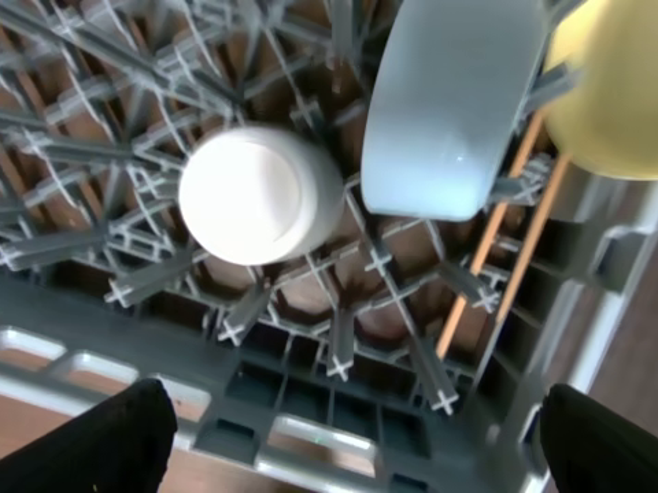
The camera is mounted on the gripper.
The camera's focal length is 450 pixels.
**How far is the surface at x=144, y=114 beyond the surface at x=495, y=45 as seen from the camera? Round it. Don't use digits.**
five inches

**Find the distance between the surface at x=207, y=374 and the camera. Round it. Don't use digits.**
ten inches

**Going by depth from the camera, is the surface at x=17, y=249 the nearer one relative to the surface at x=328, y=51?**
yes

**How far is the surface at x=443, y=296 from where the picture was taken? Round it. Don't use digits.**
eleven inches

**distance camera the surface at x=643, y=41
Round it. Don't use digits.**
eight inches

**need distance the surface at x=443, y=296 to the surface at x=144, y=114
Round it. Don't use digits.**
nine inches

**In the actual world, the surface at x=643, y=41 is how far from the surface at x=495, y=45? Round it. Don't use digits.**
five inches

